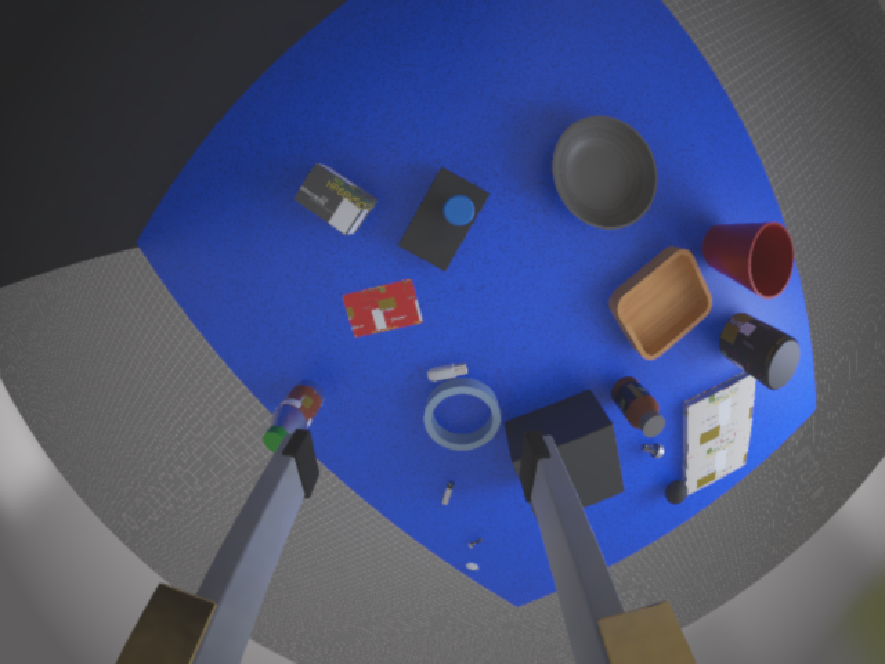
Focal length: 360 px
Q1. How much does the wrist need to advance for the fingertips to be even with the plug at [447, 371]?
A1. 28 cm.

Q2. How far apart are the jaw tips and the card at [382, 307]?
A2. 30 cm.

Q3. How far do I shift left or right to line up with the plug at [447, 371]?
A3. Right 2 cm.

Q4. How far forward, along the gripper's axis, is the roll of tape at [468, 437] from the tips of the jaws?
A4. 28 cm.

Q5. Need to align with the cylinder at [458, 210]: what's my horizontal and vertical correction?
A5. Right 2 cm; up 9 cm.

